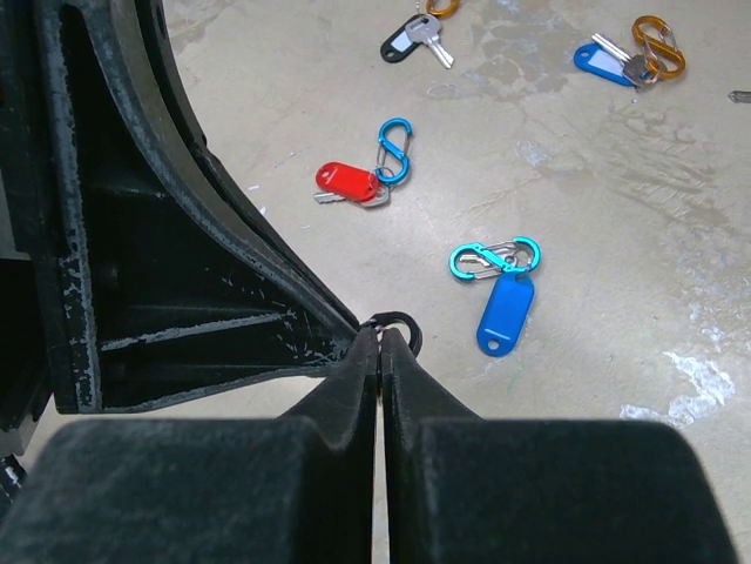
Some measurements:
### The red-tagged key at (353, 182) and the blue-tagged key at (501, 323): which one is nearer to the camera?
blue-tagged key

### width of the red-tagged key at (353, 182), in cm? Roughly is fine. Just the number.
2

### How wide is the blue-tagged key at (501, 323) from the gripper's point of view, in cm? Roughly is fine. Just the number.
2

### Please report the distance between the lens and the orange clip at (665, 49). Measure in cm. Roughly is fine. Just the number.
28

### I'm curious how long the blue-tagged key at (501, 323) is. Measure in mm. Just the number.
49

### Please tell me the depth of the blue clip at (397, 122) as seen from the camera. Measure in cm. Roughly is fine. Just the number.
32

